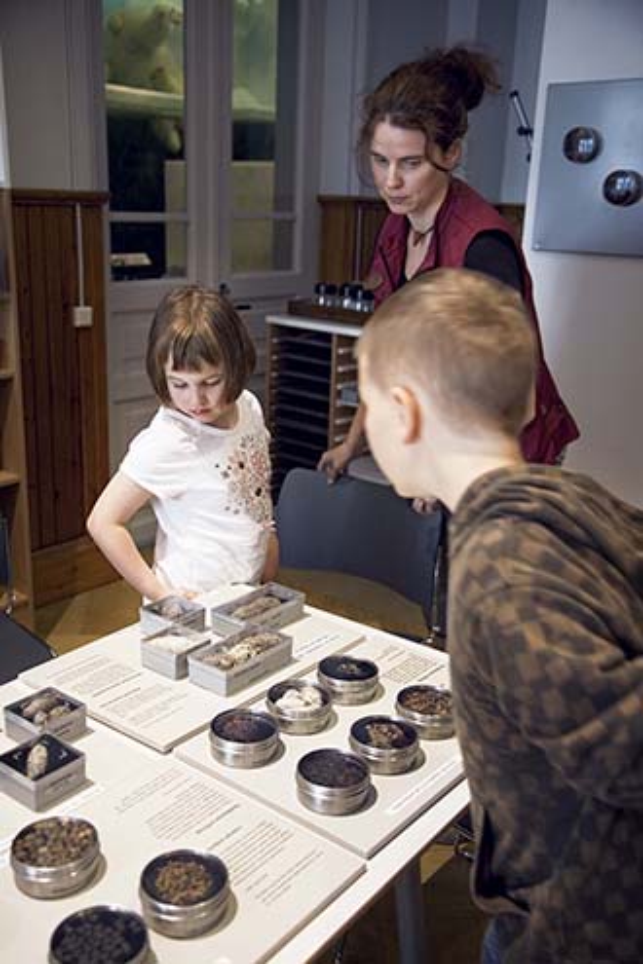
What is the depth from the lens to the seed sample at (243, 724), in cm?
108.5
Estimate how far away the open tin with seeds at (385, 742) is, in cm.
106.9
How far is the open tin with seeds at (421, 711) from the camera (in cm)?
115.3
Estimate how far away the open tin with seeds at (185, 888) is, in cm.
81.8
